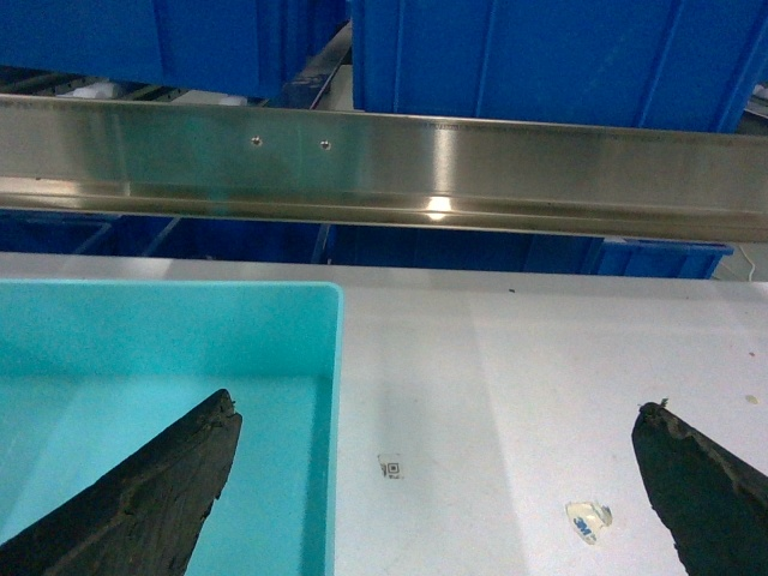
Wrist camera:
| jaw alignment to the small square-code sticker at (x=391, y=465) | 1.3 centimeters left, then 21.2 centimeters down |
